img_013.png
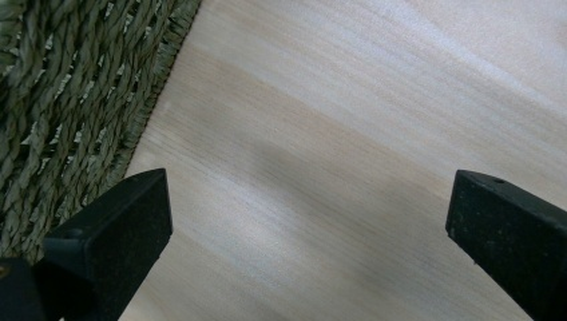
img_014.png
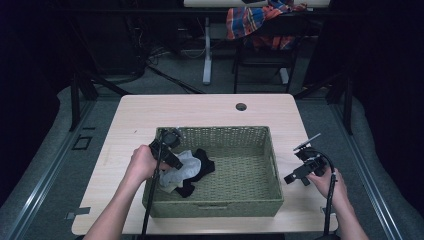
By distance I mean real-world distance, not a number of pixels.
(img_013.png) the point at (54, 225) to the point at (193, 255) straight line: 60 mm
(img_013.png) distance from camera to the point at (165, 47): 126 mm
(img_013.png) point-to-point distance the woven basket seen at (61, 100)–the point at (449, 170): 143 mm
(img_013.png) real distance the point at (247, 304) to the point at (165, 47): 125 mm
